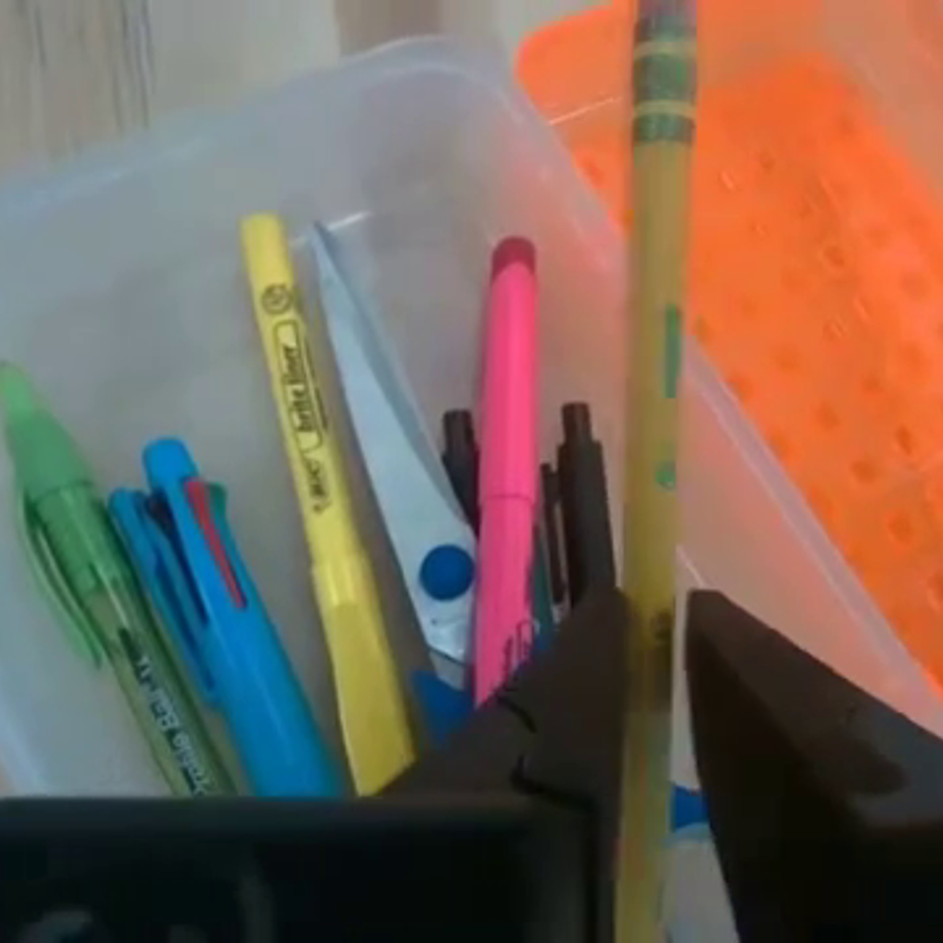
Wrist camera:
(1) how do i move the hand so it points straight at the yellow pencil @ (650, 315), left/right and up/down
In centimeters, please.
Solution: left by 0.2, then up by 3.9
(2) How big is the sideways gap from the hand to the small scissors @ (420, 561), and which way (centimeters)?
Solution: left by 4.0
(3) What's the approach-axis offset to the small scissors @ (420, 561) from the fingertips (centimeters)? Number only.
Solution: 5.1
